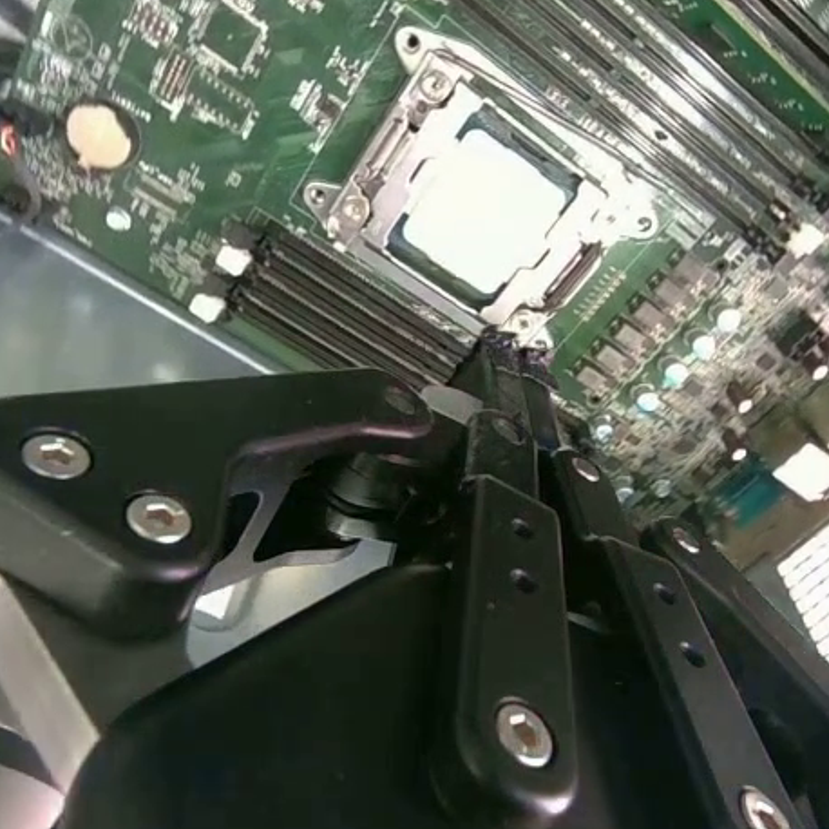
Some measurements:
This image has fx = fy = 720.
Would the motherboard seen at (692, 190) appear on the right or left if this photo were shown mirrored?
left
To move the motherboard seen at (692, 190) away from the middle of the image, do I slide it left or right?
right
